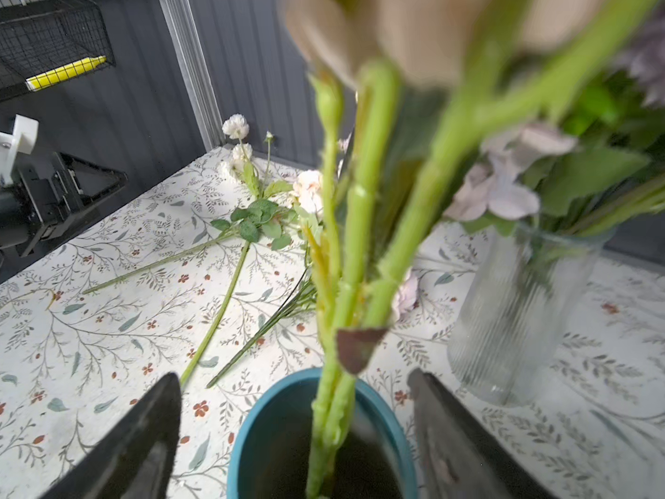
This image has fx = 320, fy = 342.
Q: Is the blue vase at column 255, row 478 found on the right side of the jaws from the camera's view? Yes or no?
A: no
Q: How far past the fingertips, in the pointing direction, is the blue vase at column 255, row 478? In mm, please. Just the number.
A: 12
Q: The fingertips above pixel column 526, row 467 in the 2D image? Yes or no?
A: yes
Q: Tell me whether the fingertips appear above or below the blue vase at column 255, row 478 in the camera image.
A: above
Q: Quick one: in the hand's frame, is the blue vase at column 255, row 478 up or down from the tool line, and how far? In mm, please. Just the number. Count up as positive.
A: -70
